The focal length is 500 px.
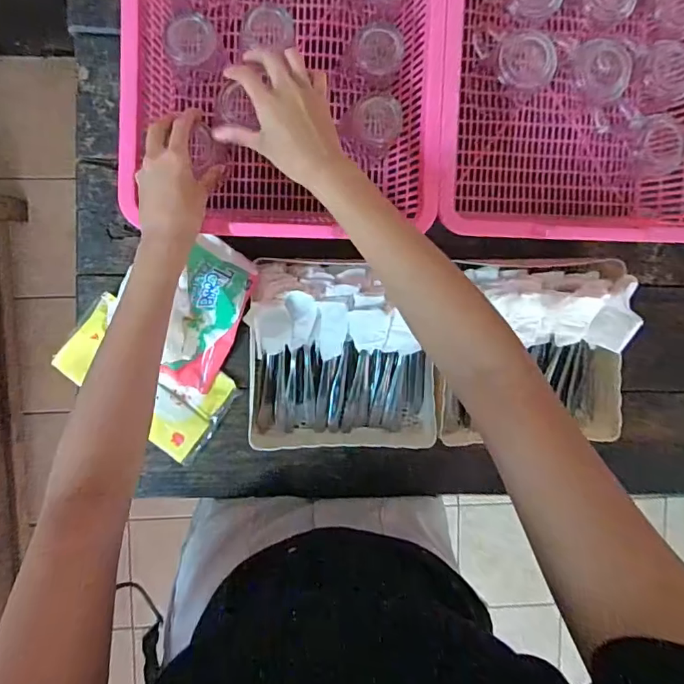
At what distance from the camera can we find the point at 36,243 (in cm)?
115.4

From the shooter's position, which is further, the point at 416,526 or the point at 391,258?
the point at 416,526

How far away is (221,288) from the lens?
525 mm

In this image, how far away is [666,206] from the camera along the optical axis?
59.4cm

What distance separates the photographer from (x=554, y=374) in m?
0.62

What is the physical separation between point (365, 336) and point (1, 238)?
0.93m

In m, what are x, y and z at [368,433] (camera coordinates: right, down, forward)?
(0.028, 0.107, 0.622)

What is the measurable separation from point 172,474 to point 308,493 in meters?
0.17

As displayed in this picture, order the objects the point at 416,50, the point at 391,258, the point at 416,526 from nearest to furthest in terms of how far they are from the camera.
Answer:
1. the point at 391,258
2. the point at 416,50
3. the point at 416,526

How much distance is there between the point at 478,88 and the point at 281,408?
17.50 inches

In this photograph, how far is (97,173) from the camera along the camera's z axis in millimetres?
535

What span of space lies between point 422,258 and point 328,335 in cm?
18.5

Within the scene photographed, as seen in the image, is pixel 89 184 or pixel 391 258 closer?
pixel 391 258

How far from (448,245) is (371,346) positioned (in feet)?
0.62

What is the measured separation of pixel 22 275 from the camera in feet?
3.70

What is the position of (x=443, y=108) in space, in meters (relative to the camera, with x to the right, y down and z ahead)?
(0.098, -0.232, 0.480)

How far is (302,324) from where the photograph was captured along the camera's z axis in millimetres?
535

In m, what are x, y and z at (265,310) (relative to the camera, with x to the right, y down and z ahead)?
(-0.083, -0.035, 0.516)

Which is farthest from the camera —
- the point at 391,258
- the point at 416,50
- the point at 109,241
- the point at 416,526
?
the point at 416,526

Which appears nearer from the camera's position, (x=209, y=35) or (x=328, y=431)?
(x=209, y=35)

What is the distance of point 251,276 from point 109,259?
185 millimetres

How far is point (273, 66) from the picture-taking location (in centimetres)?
40.7

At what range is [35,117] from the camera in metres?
1.12
